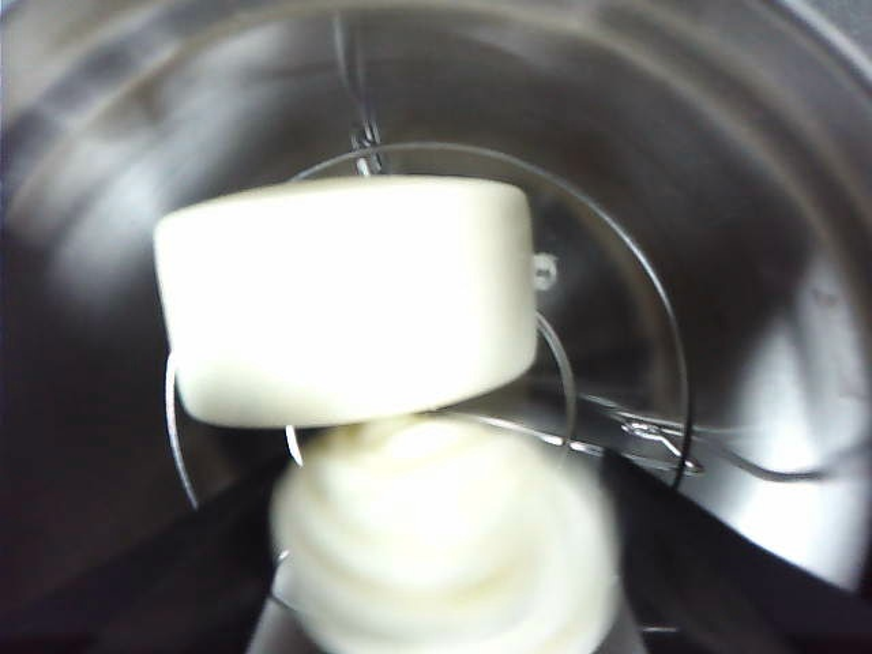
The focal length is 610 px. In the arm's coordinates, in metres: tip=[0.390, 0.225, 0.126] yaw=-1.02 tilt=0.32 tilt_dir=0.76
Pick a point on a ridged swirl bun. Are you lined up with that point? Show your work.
Ridged swirl bun: at (443, 547)
Where the gripper would land: (451, 472)
Gap right in the picture ≈ 0.000 m
Gap up in the picture ≈ -0.005 m
Picture right, in the arm's axes = (cos(yaw), sin(yaw)) = (cos(-1.02), sin(-1.02)) = (0.523, -0.852)
Picture up, in the arm's axes = (-sin(yaw), cos(yaw)) = (0.852, 0.523)
Move = gap right × picture right + gap up × picture up = 0.000 × (0.523, -0.852) + (-0.005) × (0.852, 0.523) = (-0.004, -0.003) m
Target = tip + move = (0.390, 0.225) + (-0.004, -0.003) = (0.386, 0.222) m
Distance to move = √((-0.004)² + (-0.003)²) = 0.005 m
Lined up (within 0.02 m)? 0.005 < 0.02, so yes
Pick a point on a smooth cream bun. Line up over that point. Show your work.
Smooth cream bun: at (342, 301)
Where the gripper would land: (451, 472)
Gap right in the picture ≈ -0.013 m
Gap up in the picture ≈ 0.035 m
Picture right, in the arm's axes = (cos(yaw), sin(yaw)) = (cos(-1.02), sin(-1.02)) = (0.523, -0.852)
Picture up, in the arm's axes = (-sin(yaw), cos(yaw)) = (0.852, 0.523)
Move = gap right × picture right + gap up × picture up = -0.013 × (0.523, -0.852) + 0.035 × (0.852, 0.523) = (0.023, 0.029) m
Target = tip + move = (0.390, 0.225) + (0.023, 0.029) = (0.413, 0.254) m
Distance to move = √(0.023² + 0.029²) = 0.037 m
Already lined up (within 0.02 m)? 0.037 ≥ 0.02, so no
